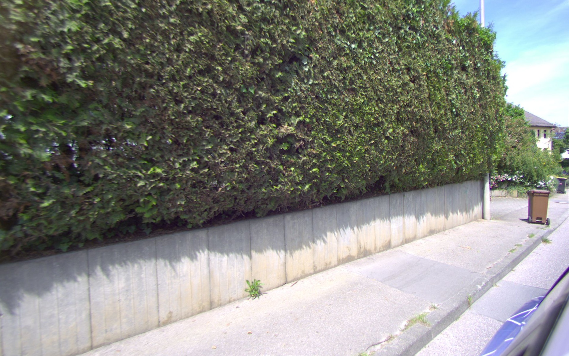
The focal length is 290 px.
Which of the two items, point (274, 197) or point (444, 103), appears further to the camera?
point (444, 103)

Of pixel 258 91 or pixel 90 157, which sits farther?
pixel 258 91

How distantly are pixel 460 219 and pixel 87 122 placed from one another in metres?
8.02

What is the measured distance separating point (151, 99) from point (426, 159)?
4.91 meters

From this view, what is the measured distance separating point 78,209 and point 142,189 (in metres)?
0.44

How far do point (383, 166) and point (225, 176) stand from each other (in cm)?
280

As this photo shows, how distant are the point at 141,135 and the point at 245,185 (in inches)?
44.4

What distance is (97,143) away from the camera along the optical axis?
2.23 m

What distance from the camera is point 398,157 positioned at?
4.75 meters

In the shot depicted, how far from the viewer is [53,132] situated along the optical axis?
1.89m

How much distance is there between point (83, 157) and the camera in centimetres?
208

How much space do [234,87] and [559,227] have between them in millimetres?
9862

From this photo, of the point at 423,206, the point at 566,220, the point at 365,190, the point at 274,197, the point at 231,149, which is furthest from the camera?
the point at 566,220

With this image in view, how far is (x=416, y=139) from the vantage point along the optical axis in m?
5.00

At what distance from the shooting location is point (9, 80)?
1.74m

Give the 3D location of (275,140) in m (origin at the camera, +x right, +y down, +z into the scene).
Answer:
(-0.06, -0.35, 3.16)

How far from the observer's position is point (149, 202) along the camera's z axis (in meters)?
2.40

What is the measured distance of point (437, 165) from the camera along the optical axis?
581 cm

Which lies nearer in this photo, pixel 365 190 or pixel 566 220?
pixel 365 190

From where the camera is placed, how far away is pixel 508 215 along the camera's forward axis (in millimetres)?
9818

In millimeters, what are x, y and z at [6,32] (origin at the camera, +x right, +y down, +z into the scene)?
(-1554, -776, 1667)

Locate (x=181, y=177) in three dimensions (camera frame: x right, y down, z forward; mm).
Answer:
(-848, 25, 2524)

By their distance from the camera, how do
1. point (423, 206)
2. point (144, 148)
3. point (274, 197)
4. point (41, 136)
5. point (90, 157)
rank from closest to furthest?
point (41, 136)
point (90, 157)
point (144, 148)
point (274, 197)
point (423, 206)
